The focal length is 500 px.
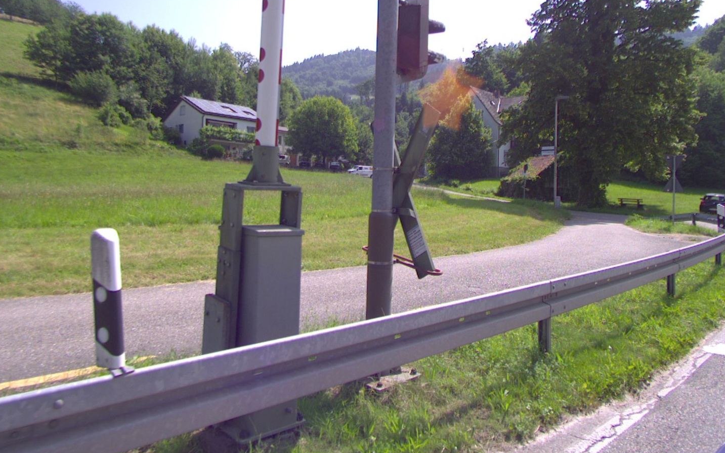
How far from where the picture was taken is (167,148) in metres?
63.7

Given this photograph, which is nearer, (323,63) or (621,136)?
(323,63)

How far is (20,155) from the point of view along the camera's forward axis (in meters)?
46.5

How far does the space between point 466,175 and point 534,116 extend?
103ft

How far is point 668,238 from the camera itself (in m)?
16.7

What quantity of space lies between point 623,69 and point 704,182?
147ft

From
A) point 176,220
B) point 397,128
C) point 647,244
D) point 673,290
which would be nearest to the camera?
point 397,128

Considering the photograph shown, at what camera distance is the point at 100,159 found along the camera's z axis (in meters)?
52.1

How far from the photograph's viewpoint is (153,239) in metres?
9.05

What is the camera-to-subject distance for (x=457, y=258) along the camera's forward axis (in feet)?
31.4

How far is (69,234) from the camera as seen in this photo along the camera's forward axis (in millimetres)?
8904

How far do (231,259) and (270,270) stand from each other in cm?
87

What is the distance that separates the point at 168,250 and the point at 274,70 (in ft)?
19.5

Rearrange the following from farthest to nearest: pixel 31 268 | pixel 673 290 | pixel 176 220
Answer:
1. pixel 176 220
2. pixel 673 290
3. pixel 31 268

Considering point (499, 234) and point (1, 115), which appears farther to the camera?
point (1, 115)

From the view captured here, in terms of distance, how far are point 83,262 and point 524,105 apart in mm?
36741

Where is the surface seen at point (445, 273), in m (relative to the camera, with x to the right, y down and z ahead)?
(1.29, 0.70, 7.97)

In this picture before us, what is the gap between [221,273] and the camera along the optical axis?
713 cm

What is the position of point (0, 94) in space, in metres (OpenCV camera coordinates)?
(-48.36, -16.91, 63.77)

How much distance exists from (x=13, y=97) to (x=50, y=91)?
7610 mm

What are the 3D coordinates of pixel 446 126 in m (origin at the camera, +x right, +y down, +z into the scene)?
(13.12, -15.01, 78.56)

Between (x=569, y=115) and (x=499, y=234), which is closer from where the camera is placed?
(x=499, y=234)

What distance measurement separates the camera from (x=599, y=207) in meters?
35.3
